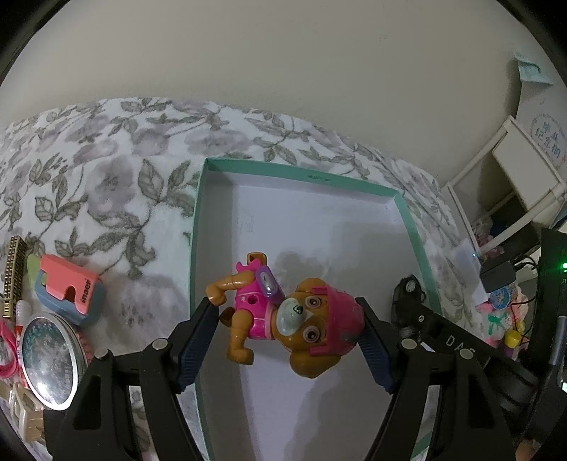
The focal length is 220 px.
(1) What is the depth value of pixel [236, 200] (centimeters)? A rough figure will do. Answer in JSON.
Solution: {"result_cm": 19}
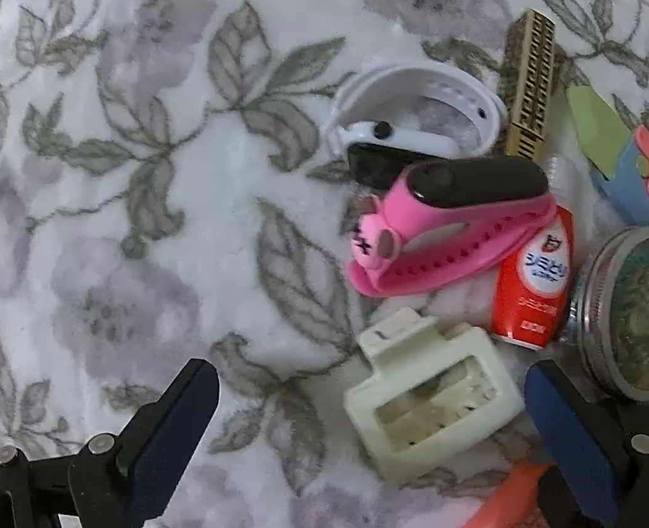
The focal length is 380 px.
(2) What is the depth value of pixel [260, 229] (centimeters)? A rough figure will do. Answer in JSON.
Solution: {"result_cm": 14}
